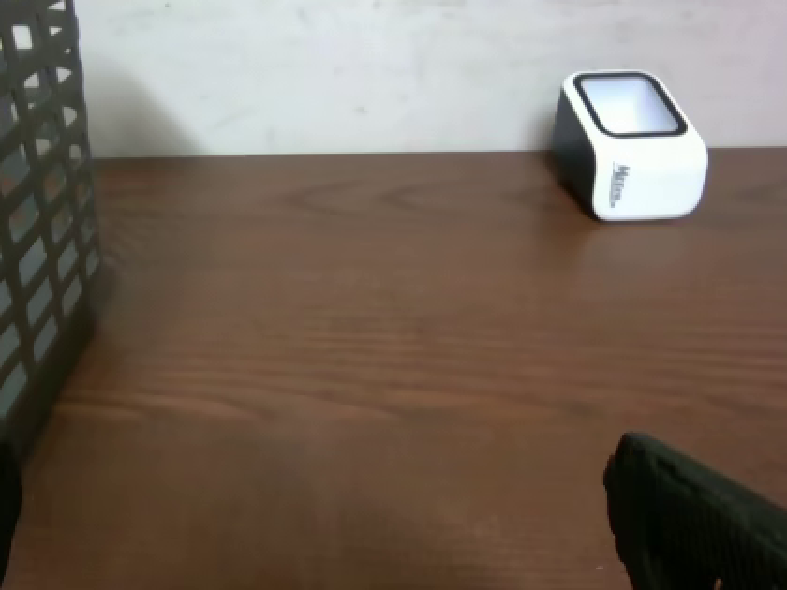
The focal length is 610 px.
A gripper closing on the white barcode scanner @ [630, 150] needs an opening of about 116 millimeters.
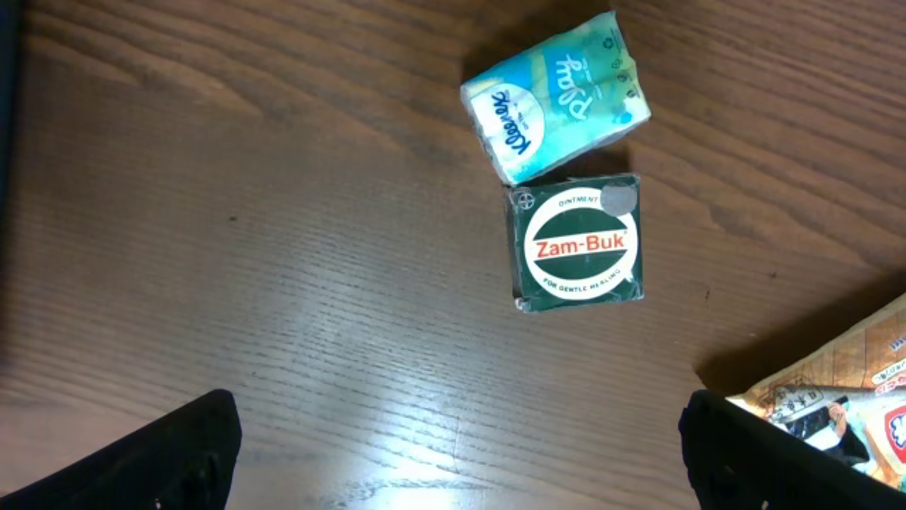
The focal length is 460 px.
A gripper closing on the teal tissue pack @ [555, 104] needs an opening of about 50 millimeters.
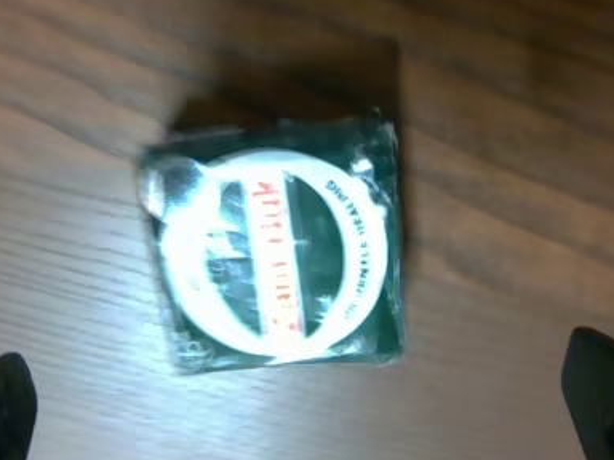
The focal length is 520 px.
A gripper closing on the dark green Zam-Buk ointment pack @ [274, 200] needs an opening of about 60 millimeters.
